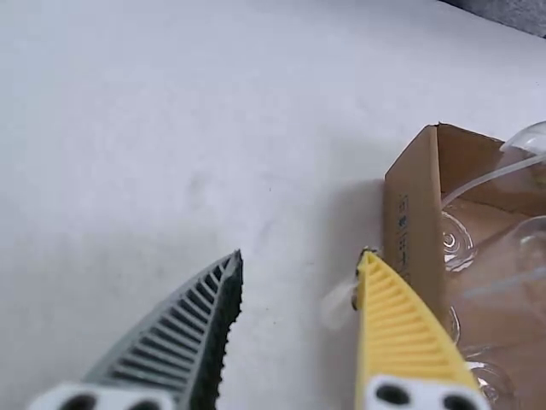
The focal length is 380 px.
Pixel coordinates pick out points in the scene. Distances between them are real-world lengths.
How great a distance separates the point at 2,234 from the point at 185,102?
0.414 ft

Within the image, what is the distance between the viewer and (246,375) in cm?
17.7

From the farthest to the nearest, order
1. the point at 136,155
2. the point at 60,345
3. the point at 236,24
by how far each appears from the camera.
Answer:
the point at 236,24 → the point at 136,155 → the point at 60,345

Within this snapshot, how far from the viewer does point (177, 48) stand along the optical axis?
0.274 m

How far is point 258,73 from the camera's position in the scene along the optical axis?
0.905ft

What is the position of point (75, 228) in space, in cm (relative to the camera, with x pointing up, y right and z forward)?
(-1.1, -10.1, 19.7)

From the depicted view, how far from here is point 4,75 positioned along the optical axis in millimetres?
238

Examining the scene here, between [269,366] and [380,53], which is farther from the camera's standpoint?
[380,53]

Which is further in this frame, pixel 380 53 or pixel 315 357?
pixel 380 53

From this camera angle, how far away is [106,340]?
0.572 feet

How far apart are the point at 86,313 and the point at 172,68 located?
16.7cm

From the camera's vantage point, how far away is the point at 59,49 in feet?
0.838

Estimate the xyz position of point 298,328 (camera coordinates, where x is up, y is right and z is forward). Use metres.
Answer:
(-0.060, 0.012, 0.191)

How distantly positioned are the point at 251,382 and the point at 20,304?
0.111 meters

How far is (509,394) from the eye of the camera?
7.61 inches

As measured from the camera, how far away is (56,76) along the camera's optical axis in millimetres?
244

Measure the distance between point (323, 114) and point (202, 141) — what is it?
86 mm

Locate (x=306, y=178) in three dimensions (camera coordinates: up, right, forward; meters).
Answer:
(0.017, 0.020, 0.237)

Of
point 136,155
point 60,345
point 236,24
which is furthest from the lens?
point 236,24

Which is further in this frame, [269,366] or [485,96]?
[485,96]

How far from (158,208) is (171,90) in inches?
3.48

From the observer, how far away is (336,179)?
23.9cm

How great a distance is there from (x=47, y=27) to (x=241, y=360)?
253 mm
